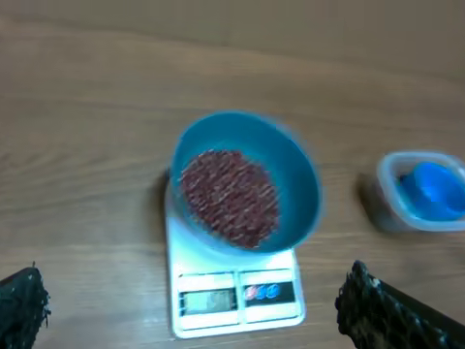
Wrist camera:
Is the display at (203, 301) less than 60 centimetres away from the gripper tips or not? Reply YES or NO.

YES

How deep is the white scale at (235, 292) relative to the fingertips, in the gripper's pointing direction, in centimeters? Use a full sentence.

Projected onto the approach axis, the distance from the fingertips to the white scale comes to 18.5 centimetres.

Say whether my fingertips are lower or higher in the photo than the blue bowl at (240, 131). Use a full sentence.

In the photo, the fingertips appear lower than the blue bowl at (240, 131).

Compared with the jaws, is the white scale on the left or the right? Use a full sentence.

Compared with the jaws, the white scale is off to the right.

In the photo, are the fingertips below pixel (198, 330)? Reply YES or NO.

NO.

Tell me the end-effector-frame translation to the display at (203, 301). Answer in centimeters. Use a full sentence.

In the tool frame, the offset from the fingertips to the display at (203, 301) is 0.4 centimetres right, 19.7 centimetres down and 17.2 centimetres forward.

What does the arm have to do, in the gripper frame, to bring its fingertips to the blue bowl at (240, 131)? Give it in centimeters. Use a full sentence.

Measured from the fingertips in the gripper's frame, the blue bowl at (240, 131) lies 5.0 centimetres right, 5.0 centimetres down and 30.3 centimetres forward.

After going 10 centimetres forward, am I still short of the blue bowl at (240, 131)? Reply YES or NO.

YES

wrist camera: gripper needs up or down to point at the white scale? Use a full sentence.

In my own camera frame, to point at the white scale I have to go down.

